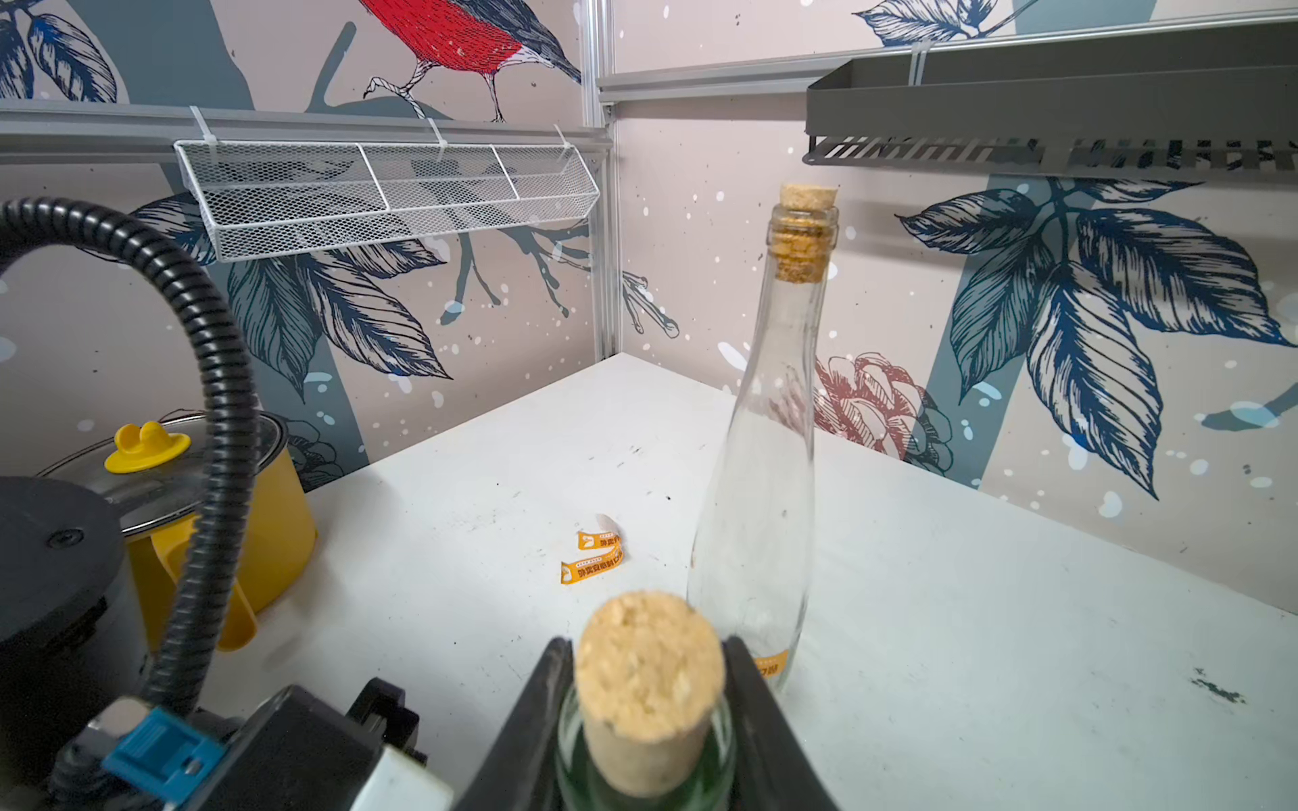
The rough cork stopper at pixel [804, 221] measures 27 mm across.
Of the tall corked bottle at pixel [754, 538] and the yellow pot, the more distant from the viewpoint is the yellow pot.
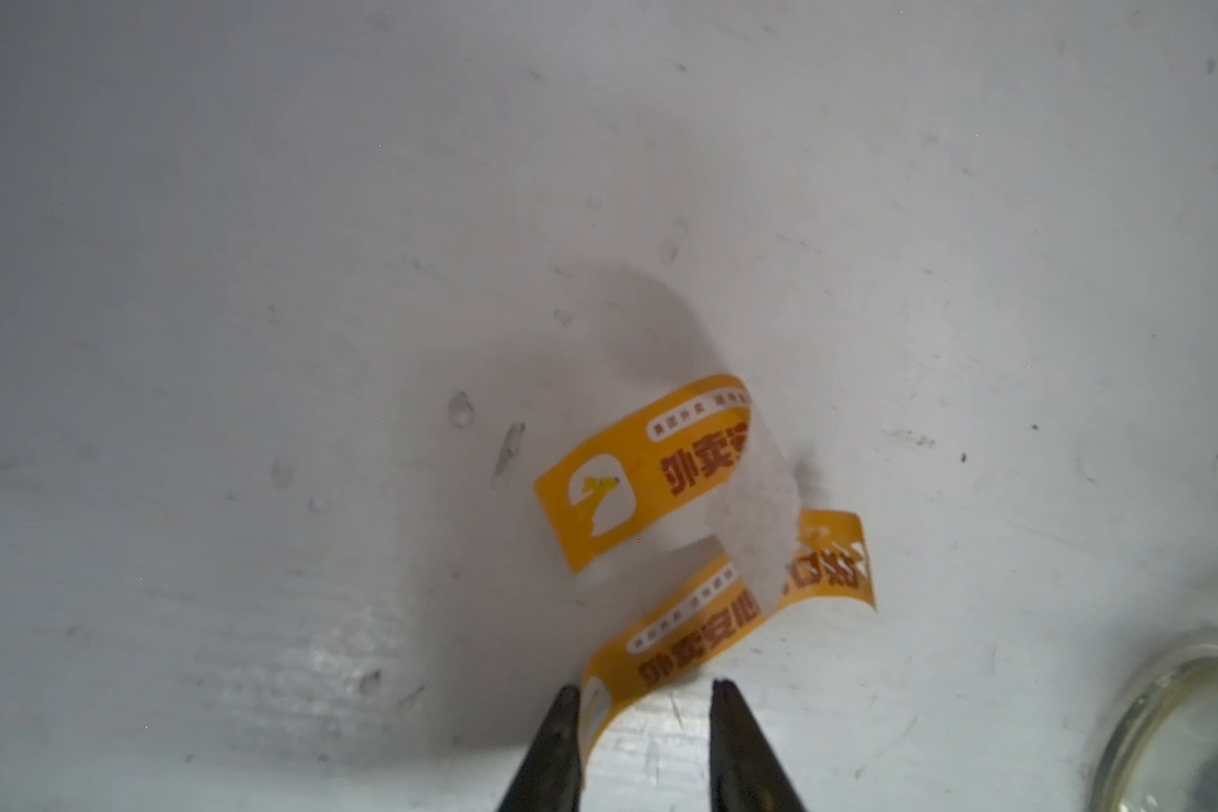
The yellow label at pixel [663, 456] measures 20 mm across.
